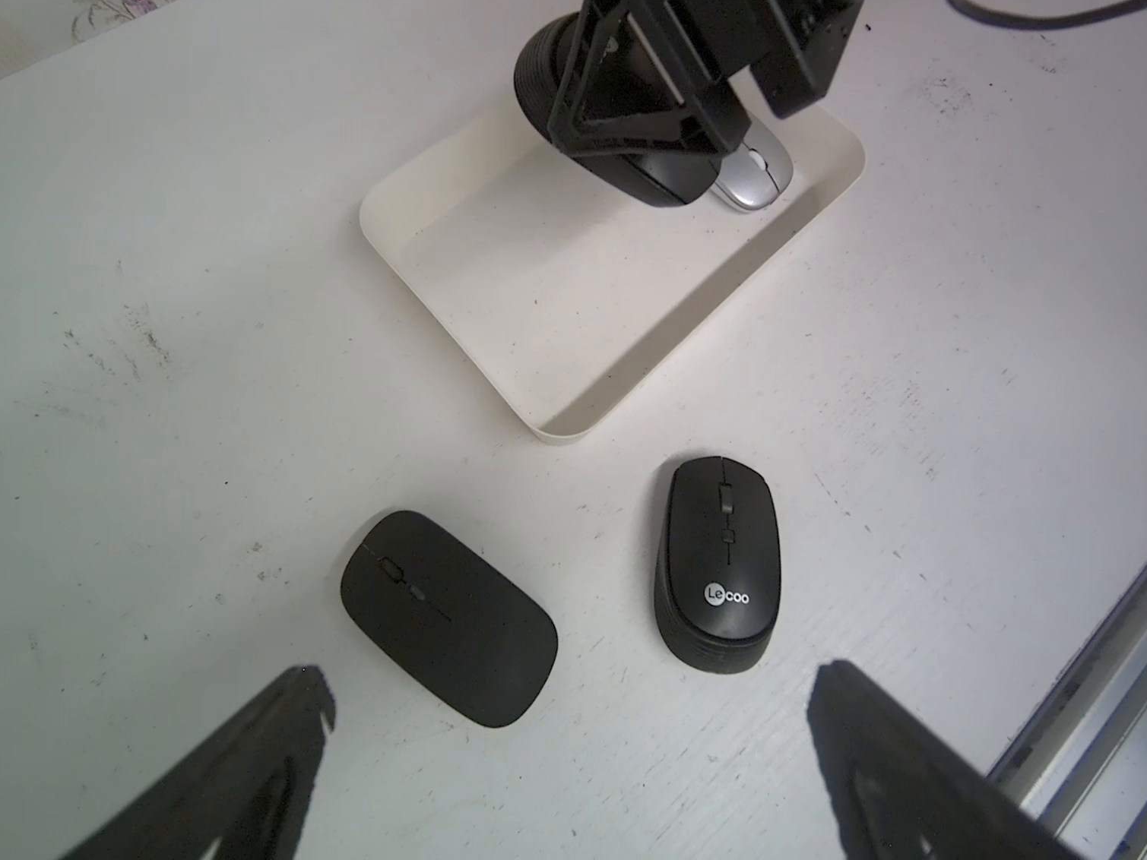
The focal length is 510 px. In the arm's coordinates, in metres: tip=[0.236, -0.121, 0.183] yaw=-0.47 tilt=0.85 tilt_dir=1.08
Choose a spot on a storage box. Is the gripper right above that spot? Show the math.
Storage box: at (566, 430)
Spot straight below the gripper: (567, 640)
Error right in the image ≈ 0.000 m
Error up in the image ≈ 0.104 m
Image right, in the arm's axes = (cos(yaw), sin(yaw)) = (cos(-0.47), sin(-0.47)) = (0.892, -0.453)
Image up, in the arm's axes = (-sin(yaw), cos(yaw)) = (0.453, 0.892)
Move = error right * image right + error up * image up = 0.000 * (0.892, -0.453) + 0.104 * (0.453, 0.892) = (0.047, 0.093) m
Goal = tip + move = (0.236, -0.121) + (0.047, 0.093) = (0.283, -0.028) m
Length of the move = sqrt(0.047^2 + 0.093^2) = 0.104 m
Lined up (within 0.02 m)? 0.104 >= 0.02, so no
